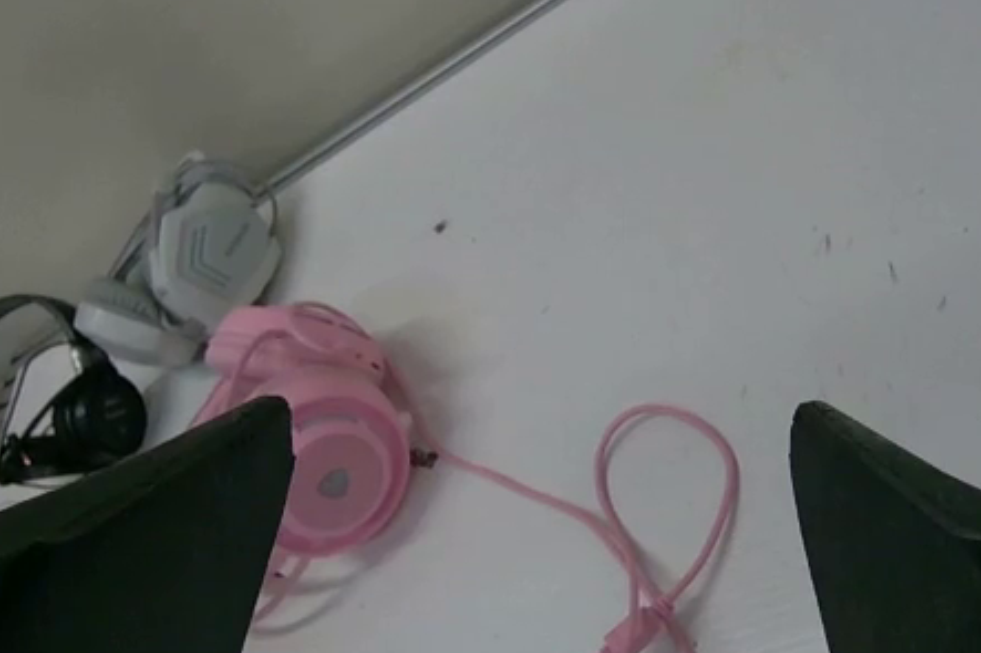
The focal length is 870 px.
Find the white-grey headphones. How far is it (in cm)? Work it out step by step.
Pixel: (200, 257)
Endpoints: (126, 357), (251, 183)
Apparent size = √((251 - 126)² + (357 - 183)²) = 214 px
Real size ≈ 16.2 cm
Distance from the camera = focal length · real size / apparent size = 870 · 16.2 / 214 = 65.9 cm
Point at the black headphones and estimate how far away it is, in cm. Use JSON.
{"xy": [100, 415], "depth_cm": 66.3}
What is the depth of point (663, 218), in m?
0.489
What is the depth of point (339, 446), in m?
0.462
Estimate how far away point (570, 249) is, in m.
0.519
